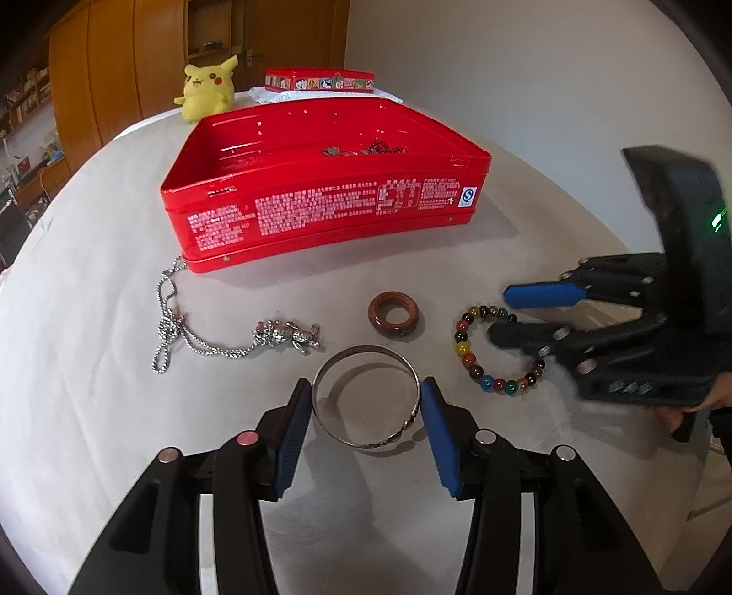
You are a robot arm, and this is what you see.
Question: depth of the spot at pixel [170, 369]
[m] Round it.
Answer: I'd estimate 0.13 meters.

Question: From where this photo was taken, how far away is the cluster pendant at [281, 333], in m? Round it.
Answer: I'd say 0.15 meters.

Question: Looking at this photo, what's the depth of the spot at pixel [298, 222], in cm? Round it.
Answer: Somewhere near 17 centimeters.

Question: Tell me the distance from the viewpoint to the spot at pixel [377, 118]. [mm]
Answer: Around 323 millimeters.

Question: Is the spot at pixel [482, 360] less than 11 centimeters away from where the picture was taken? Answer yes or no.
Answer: No

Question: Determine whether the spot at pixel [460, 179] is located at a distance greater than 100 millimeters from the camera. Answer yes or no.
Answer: Yes

